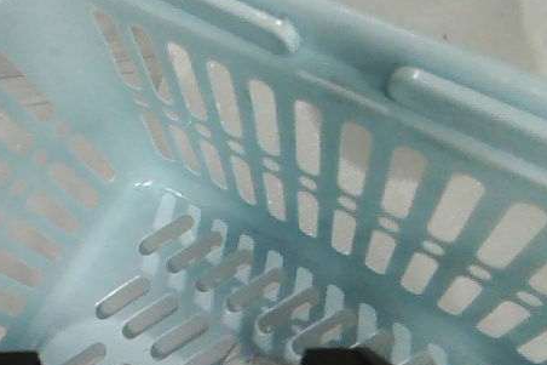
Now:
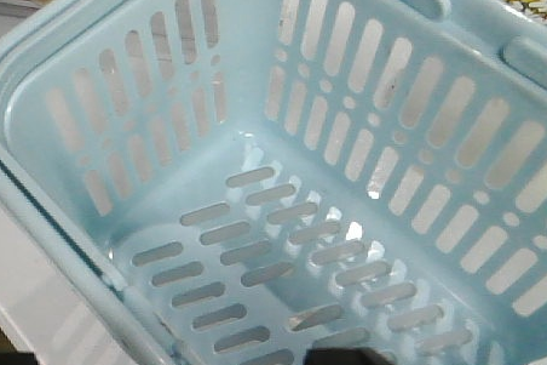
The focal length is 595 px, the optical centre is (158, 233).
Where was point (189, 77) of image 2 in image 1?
[34, 162]
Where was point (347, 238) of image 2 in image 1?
[296, 289]
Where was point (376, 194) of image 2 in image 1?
[313, 234]
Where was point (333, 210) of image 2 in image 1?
[272, 255]
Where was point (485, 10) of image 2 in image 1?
[346, 32]
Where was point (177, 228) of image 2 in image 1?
[94, 324]
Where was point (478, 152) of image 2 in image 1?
[407, 202]
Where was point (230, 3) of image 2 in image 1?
[43, 65]
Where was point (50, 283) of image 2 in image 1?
out of view
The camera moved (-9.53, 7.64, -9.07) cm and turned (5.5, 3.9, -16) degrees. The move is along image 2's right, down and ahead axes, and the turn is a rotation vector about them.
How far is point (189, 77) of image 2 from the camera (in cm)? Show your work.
Match in image 1: (34, 162)
Lens distortion: small
Without the rotation = (34, 162) rotated by (-5.5, -3.9, 16) degrees = (10, 181)
Parallax in x = 10 - 189 = -179 px
Pixels from centre = 10 - 158 = -148 px
Depth = (focal length * move right - pixels from centre * move ahead) / parallax = (595 * (-9.53) - (-148) * (-9.07)) / (-179) = (-5670.35 - 1342.36) / (-179) = -7012.71 / (-179) = 39.2 cm
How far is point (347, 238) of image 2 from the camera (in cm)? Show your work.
Match in image 1: (296, 289)
Lens distortion: small
Without the rotation = (296, 289) rotated by (-5.5, -3.9, 16) degrees = (228, 376)
Parallax in y = 376 - 238 = 138 px
Pixels from centre = 376 - 233 = 143 px
Depth = (focal length * move down - pixels from centre * move ahead) / parallax = (595 * 7.64 - 143 * (-9.07)) / 138 = (4545.8 - (-1297.01)) / 138 = 5842.81 / 138 = 42.3 cm
